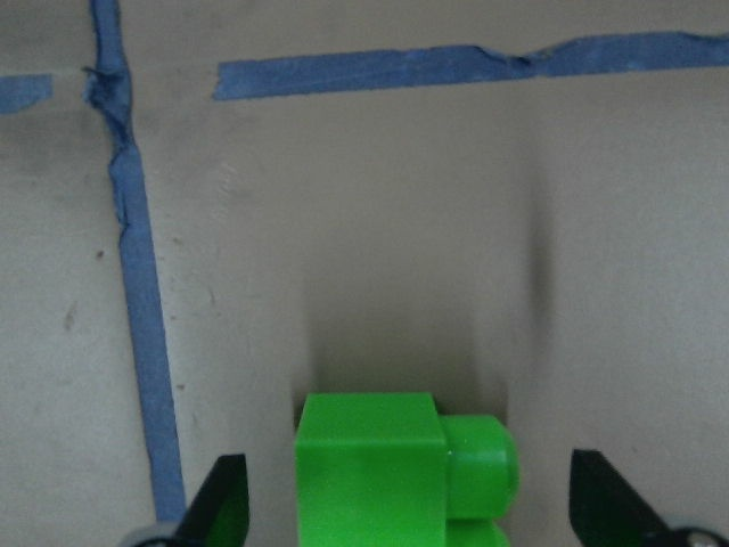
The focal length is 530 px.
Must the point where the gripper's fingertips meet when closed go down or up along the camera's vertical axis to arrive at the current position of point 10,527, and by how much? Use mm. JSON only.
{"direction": "down", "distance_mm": 26}

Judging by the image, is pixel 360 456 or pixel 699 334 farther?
pixel 699 334

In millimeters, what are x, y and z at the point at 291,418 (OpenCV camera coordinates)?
(-23, 45, 164)

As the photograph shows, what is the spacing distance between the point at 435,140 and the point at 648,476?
4.89 inches

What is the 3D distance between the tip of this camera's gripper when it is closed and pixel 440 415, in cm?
1.8

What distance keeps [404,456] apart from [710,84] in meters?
0.131

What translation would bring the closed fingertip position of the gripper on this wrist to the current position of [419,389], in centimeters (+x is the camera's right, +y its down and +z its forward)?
(0.4, -2.2, 0.2)

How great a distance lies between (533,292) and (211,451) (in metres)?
0.111

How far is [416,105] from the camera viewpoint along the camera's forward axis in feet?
0.485

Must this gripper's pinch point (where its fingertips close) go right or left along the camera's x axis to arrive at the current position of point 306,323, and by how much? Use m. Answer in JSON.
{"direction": "left", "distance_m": 0.030}

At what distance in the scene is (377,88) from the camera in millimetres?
147

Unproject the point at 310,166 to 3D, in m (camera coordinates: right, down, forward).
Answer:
(-0.016, -0.030, 0.151)

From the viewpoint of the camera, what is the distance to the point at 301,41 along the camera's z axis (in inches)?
5.73

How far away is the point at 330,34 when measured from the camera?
145mm

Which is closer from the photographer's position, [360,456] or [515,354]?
[360,456]

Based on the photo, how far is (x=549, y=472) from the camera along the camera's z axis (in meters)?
0.166

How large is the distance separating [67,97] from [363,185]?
87 millimetres

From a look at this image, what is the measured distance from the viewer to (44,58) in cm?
14.7

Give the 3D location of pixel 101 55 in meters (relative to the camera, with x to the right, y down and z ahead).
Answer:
(-0.074, -0.061, 0.147)

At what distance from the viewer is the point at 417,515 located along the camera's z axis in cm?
13.2

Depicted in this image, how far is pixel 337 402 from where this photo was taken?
0.152 meters

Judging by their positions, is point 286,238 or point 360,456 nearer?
point 360,456

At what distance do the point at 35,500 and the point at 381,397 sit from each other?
0.118 metres

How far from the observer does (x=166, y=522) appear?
0.170 metres

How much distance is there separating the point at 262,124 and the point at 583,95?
0.090 meters
